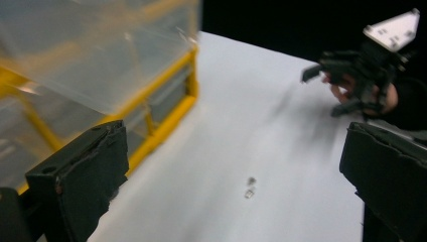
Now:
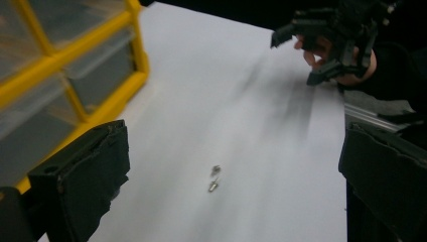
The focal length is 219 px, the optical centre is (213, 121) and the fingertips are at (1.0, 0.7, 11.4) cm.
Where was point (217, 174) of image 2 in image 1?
[253, 184]
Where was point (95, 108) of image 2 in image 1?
[159, 125]
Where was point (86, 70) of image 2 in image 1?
[159, 98]
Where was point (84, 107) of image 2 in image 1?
[153, 124]
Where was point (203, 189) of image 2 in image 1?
[241, 195]
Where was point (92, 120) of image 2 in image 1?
[156, 134]
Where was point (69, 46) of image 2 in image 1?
[151, 82]
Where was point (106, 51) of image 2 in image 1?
[173, 84]
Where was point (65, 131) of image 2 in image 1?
[139, 142]
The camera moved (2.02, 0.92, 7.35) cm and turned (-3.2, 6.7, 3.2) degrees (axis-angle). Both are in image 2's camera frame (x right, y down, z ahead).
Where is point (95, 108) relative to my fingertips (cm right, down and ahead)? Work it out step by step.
Match in image 1: (159, 125)
Lens distortion: small
Corrected for the turn = (159, 125) rotated by (3.2, -6.7, -3.2) degrees = (131, 117)
Disparity in x = 131 − 95 = 36 px
Pixels from centre = 131 − 213 = -82 px
Depth = (focal length × move right − pixels from centre × move ahead) ÷ disparity = (219 × 2.02 − (-82) × 7.35) ÷ 36 = (442.38 − (-602.7)) ÷ 36 = 1045.08 ÷ 36 = 29.0 cm
Right of the camera = (x − centre x) × depth ÷ focal length = (95 − 213) × 29.0 ÷ 219 = -15.6 cm
Down from the camera = (y − centre y) × depth ÷ focal length = (108 − 121) × 29.0 ÷ 219 = -1.7 cm
From the fingertips = (right, down, depth) − fingertips = (-15.6, -1.7, 29.0) − (1.0, 0.7, 11.4) = (-16.6, -2.4, 17.6) cm
If I closed now, would that point be between the fingertips? no
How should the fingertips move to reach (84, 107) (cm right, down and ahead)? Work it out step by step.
Match in image 1: (153, 124)
Lens distortion: small
Corrected for the turn = (153, 124) rotated by (3.2, -6.7, -3.2) degrees = (124, 116)
Disparity in x = 124 − 84 = 40 px
Pixels from centre = 124 − 213 = -89 px
Depth = (focal length × move right − pixels from centre × move ahead) ÷ disparity = (219 × 2.02 − (-89) × 7.35) ÷ 40 = (442.38 − (-654.15)) ÷ 40 = 1096.53 ÷ 40 = 27.4 cm
Right of the camera ≈ -16.3 cm
Down from the camera ≈ -1.8 cm
From the fingertips = (right, down, depth) − fingertips = (-16.3, -1.8, 27.4) − (1.0, 0.7, 11.4) = (-17.3, -2.5, 16.0) cm
If I closed now, would that point be between the fingertips? no
